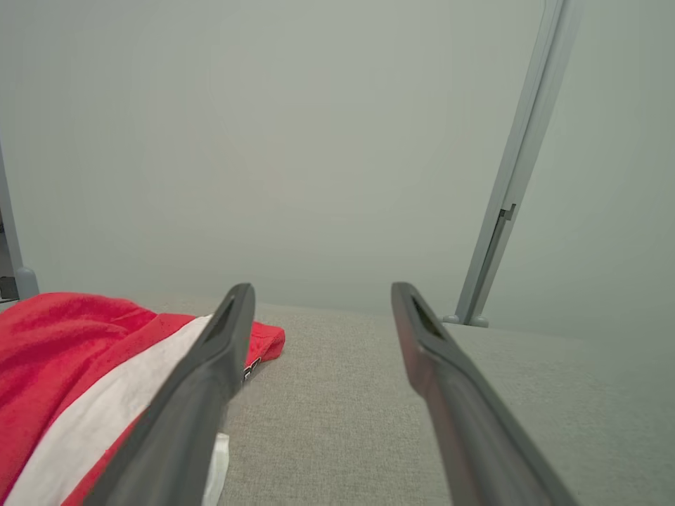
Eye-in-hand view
Q: So how much further back is pixel (x=521, y=218) than pixel (x=645, y=426), then? Answer in inches. No need to be exact. Just the number.
A: 16
Q: So how much further back is pixel (x=213, y=108) than the garment at (x=21, y=379), then? Answer in inches. No need to be exact. Just the number.
A: 17
Q: the depth at pixel (x=87, y=242)? Answer in inches. No need to be exact. Just the number.
A: 27
Q: Looking at this photo, what's the depth of pixel (x=11, y=64)? Answer in inches. No need to be exact. Just the number.
A: 23
Q: From this vantage point, how far off is pixel (x=460, y=150)? Answer in inches. No need to be exact. Just the number.
A: 26
